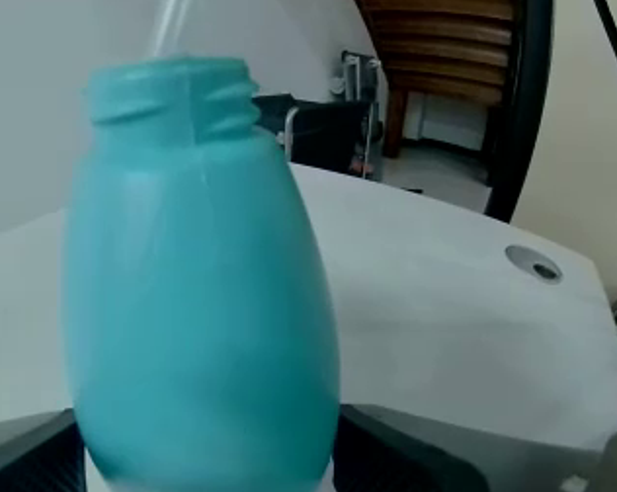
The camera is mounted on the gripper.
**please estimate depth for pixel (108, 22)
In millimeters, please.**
743 millimeters

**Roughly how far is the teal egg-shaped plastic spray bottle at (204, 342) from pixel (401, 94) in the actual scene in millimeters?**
3881 millimeters

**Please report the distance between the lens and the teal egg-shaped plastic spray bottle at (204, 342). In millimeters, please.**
47 millimeters

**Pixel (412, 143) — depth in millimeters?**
4024 millimeters

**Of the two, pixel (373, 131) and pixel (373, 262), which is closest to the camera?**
pixel (373, 262)

